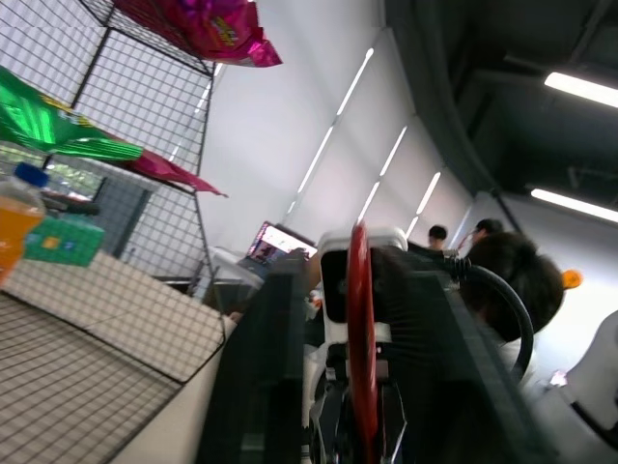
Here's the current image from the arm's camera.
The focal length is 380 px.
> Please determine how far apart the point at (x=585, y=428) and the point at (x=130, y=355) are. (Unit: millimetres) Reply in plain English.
In the real scene, the point at (x=585, y=428) and the point at (x=130, y=355) are separated by 443 millimetres, point to point.
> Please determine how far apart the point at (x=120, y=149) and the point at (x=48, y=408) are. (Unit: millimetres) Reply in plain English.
In the real scene, the point at (x=120, y=149) and the point at (x=48, y=408) are separated by 231 millimetres, point to point.
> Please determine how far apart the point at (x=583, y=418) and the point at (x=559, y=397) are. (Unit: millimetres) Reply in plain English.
In the real scene, the point at (x=583, y=418) and the point at (x=559, y=397) are separated by 22 millimetres, point to point.
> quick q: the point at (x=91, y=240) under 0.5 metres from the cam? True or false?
False.
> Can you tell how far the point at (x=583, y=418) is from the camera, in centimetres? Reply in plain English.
Along the camera's viewing axis, the point at (x=583, y=418) is 29.2 centimetres out.
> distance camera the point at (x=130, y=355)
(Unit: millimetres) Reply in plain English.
Along the camera's viewing axis, the point at (x=130, y=355) is 443 millimetres out.
